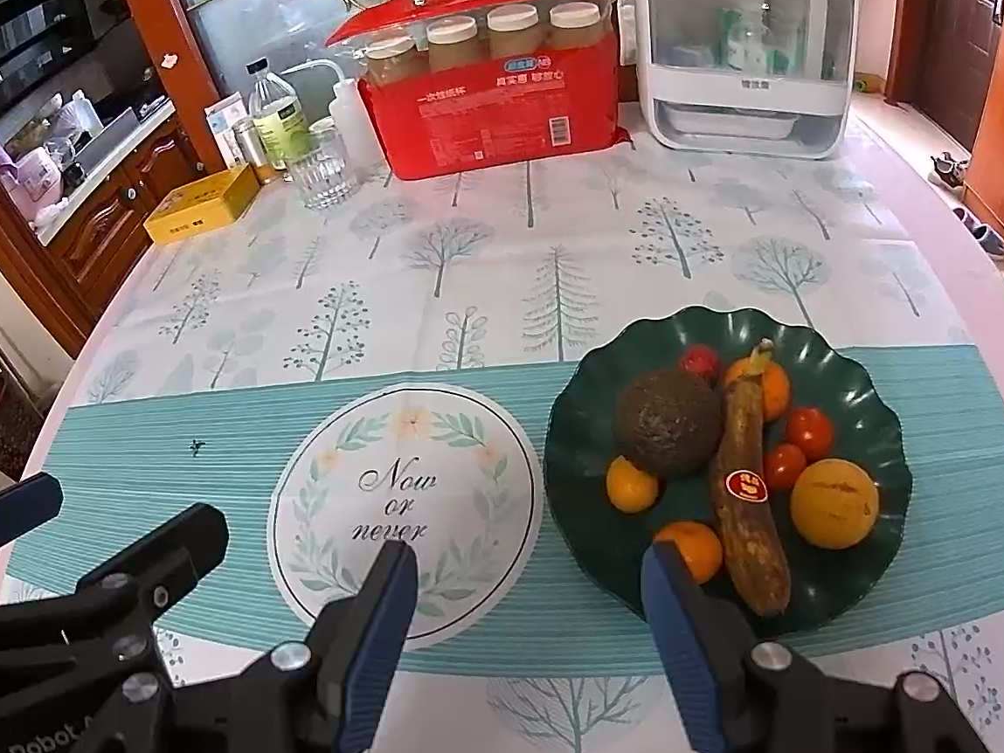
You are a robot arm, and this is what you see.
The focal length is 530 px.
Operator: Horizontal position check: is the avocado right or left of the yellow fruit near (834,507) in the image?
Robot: Left.
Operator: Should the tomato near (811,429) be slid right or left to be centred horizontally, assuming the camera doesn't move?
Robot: Left.
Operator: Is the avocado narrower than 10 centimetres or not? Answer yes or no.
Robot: Yes.
